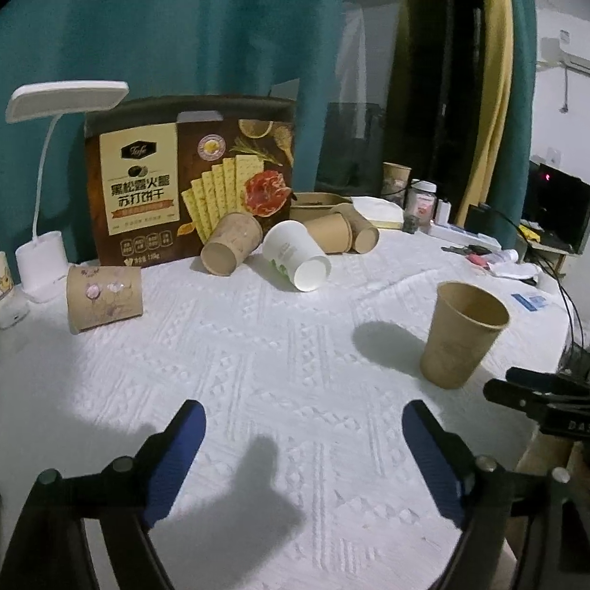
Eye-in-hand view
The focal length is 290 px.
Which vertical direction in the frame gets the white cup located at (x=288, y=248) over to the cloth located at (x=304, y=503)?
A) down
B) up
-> A
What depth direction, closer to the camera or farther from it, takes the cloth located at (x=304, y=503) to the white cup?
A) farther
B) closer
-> A
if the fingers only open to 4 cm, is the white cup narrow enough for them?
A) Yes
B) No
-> B
